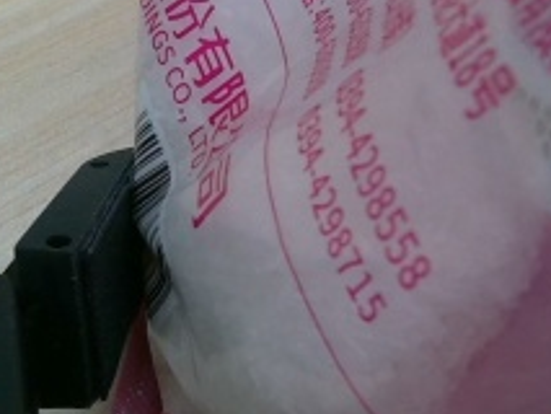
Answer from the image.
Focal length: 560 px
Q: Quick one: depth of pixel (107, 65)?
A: 134mm
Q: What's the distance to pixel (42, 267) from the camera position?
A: 71mm
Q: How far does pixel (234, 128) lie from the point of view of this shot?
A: 75mm
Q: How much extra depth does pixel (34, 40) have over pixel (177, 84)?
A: 54mm
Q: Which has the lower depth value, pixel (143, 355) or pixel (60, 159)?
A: Pixel (143, 355)
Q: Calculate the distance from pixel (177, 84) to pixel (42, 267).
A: 31mm
